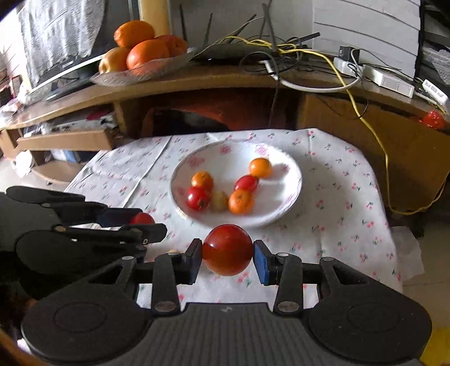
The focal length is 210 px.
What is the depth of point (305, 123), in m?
0.372
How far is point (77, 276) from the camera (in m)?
0.077
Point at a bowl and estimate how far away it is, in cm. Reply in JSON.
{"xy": [292, 169], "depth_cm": 29.2}
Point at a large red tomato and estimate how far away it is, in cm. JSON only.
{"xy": [227, 249], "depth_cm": 13.4}
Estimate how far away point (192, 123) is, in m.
0.493
